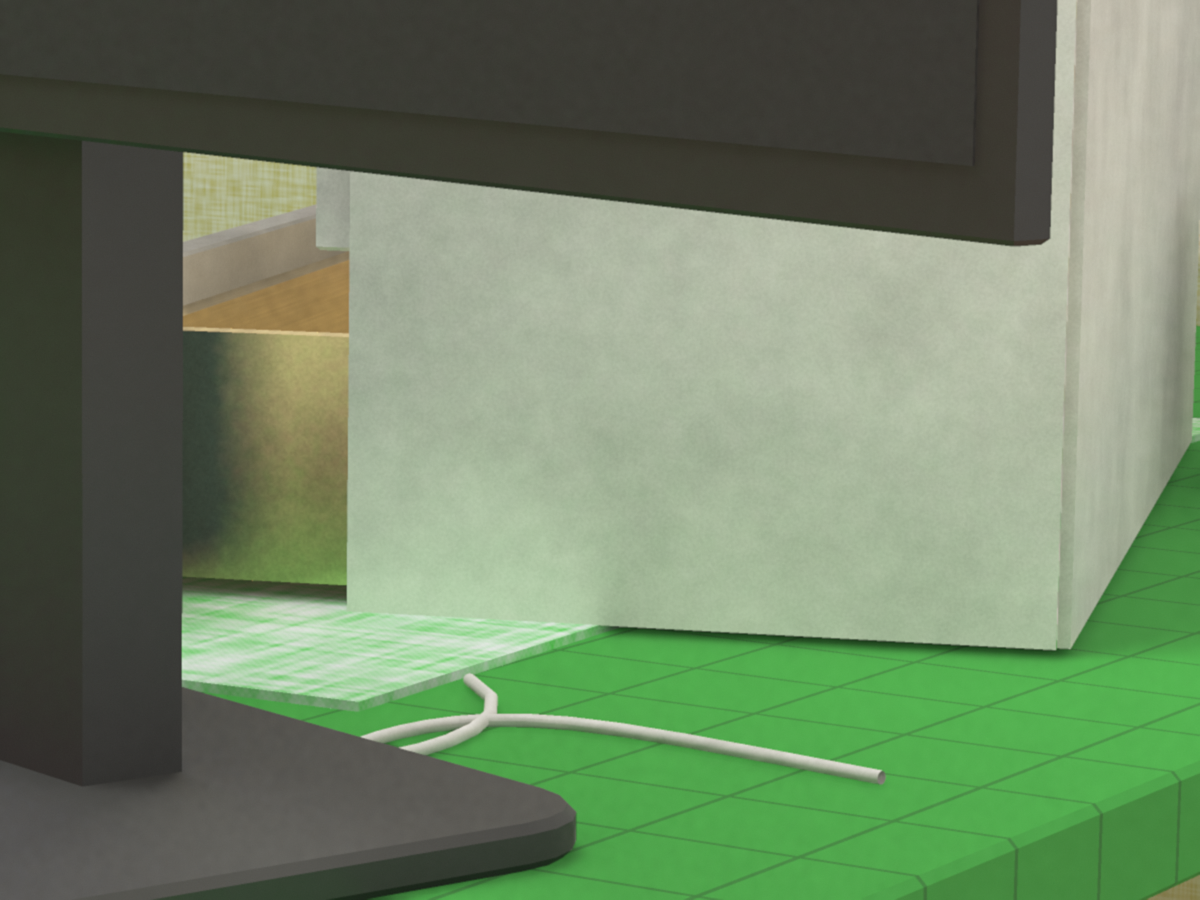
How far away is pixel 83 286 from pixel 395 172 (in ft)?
0.41

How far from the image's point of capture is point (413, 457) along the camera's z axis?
114.0 cm

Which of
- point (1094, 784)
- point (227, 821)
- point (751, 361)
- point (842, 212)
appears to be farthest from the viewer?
point (751, 361)

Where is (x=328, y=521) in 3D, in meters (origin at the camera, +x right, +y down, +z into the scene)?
(-0.073, 0.019, 1.158)

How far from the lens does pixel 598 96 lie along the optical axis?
735 millimetres

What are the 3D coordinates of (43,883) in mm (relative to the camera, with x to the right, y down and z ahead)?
(-105, 82, 814)

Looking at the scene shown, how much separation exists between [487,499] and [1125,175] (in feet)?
0.69

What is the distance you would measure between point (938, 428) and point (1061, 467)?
1.31 inches

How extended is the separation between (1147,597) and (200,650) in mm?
280

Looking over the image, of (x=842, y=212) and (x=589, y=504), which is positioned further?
(x=589, y=504)

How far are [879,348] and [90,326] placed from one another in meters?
0.29

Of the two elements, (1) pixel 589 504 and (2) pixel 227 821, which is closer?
(2) pixel 227 821

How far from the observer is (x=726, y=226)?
111.4 cm

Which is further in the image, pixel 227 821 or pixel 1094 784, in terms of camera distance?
pixel 1094 784

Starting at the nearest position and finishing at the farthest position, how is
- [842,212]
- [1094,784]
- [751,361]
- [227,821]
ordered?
1. [842,212]
2. [227,821]
3. [1094,784]
4. [751,361]

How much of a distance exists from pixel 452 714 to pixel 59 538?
0.521 ft

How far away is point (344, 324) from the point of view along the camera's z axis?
1361mm

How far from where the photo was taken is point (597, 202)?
1121mm

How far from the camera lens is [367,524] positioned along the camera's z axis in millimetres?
1146

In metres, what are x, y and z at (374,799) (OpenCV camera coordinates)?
(-0.047, 0.072, 0.890)

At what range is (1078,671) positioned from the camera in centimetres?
109.5

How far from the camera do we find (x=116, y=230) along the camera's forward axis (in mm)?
887

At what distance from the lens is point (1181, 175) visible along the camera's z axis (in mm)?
1412
